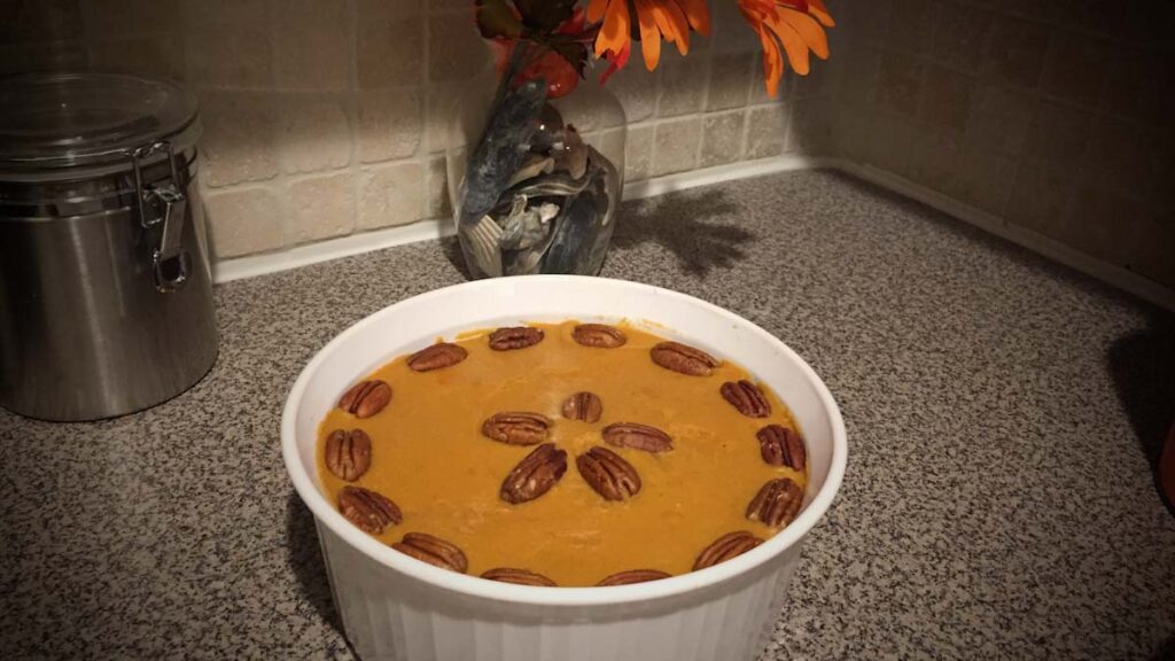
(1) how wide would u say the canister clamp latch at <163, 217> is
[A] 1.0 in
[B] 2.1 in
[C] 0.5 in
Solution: A
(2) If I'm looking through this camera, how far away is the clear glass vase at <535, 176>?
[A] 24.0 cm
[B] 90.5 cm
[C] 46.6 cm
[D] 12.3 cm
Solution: B
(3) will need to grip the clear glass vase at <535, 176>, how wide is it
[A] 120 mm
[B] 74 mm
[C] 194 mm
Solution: A
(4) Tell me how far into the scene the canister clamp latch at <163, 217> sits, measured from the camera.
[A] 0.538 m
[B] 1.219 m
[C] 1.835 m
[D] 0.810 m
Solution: D
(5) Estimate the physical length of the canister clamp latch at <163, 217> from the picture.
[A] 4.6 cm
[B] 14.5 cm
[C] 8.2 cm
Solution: C
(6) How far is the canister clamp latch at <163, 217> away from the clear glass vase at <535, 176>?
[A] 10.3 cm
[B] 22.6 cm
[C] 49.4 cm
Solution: B
